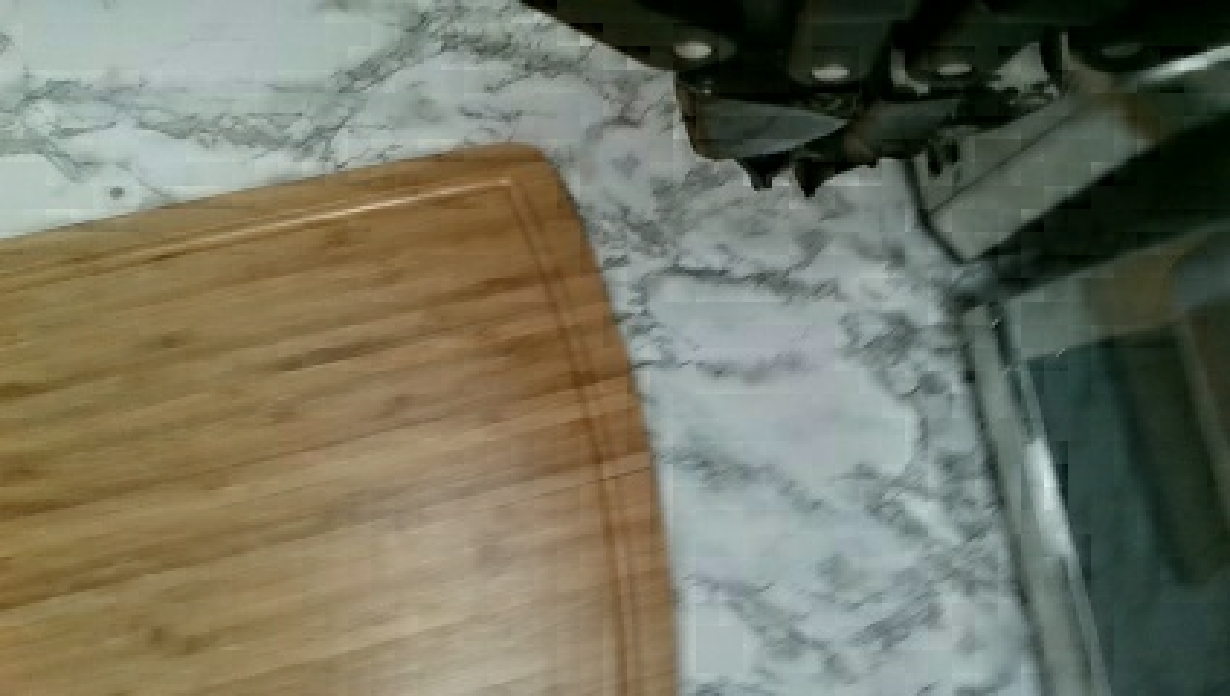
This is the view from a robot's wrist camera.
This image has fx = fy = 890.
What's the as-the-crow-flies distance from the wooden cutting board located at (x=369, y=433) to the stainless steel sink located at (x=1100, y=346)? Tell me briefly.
It's about 0.318 metres.
